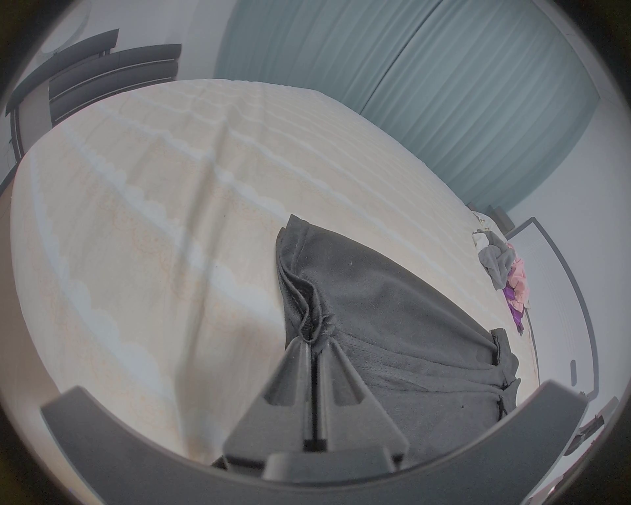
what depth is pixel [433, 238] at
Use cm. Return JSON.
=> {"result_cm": 27.1}
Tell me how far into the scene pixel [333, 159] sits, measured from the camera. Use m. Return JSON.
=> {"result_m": 0.248}
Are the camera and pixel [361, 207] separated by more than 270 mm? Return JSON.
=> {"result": false}
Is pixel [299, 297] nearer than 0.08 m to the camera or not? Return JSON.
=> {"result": false}
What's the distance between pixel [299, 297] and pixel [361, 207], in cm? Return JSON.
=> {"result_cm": 14.7}
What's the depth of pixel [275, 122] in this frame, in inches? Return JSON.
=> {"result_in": 9.6}
